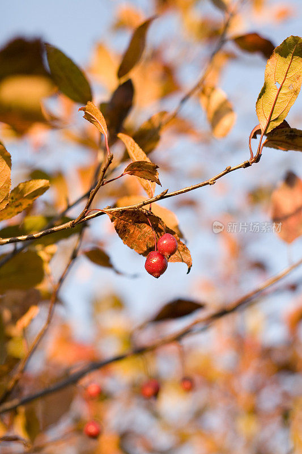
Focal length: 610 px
* **the red berry @ (156,264) depth (from camera) (inches):** 10.6
* **camera proximity the brown leaf @ (144,234) vs the green leaf @ (134,49):** brown leaf
* **depth reading for the point at (19,58) (inches):** 15.1
* **the red berry @ (156,264) ↔ the green leaf @ (134,49) distance (inches):** 6.2
* **the point at (18,349) observed depth (inches):** 17.1
* **range the point at (18,349) to the brown leaf @ (144,234) (inches):** 7.7
